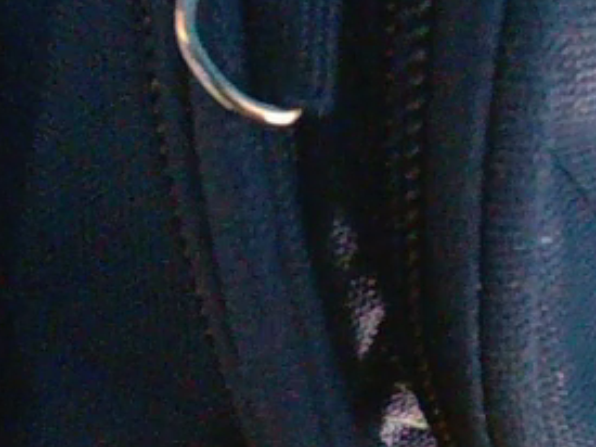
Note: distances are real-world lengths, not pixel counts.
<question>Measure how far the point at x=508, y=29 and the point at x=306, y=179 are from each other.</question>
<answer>2.0 cm</answer>
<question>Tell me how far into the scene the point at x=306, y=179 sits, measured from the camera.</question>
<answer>7.1 cm</answer>
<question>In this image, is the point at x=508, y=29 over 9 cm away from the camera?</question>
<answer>no</answer>
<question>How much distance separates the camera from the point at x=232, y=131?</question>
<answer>6.4 cm</answer>
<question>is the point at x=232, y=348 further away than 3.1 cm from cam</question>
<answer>yes</answer>
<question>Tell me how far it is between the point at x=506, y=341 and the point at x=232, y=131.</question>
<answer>3.0 cm</answer>
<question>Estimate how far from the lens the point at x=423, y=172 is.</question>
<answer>6.9 cm</answer>
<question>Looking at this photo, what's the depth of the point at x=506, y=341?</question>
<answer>7.3 cm</answer>
